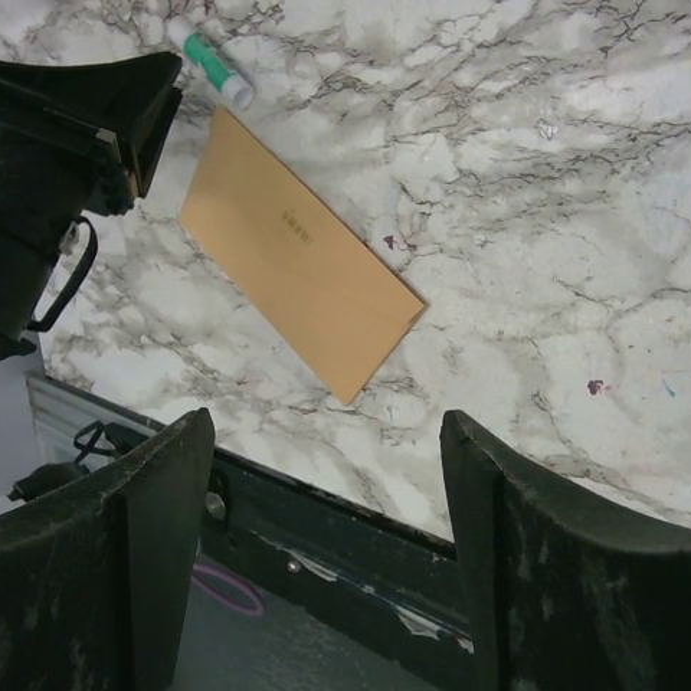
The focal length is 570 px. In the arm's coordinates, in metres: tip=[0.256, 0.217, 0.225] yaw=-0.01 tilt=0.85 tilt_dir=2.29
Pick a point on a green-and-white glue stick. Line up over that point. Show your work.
Green-and-white glue stick: pixel (193, 43)
Spot straight below the gripper: (569, 297)
Gap right in the picture ≈ -0.279 m
Gap up in the picture ≈ 0.165 m
Picture right, in the arm's axes = (cos(yaw), sin(yaw)) = (cos(-0.01), sin(-0.01)) = (1.000, -0.010)
Picture up, in the arm's axes = (-sin(yaw), cos(yaw)) = (0.010, 1.000)
Move = gap right × picture right + gap up × picture up = -0.279 × (1.000, -0.010) + 0.165 × (0.010, 1.000) = (-0.277, 0.168) m
Target = tip + move = (0.256, 0.217) + (-0.277, 0.168) = (-0.021, 0.385) m
Length of the move = √((-0.277)² + 0.168²) = 0.324 m
Lined up already (within 0.02 m)? 0.324 ≥ 0.02, so no
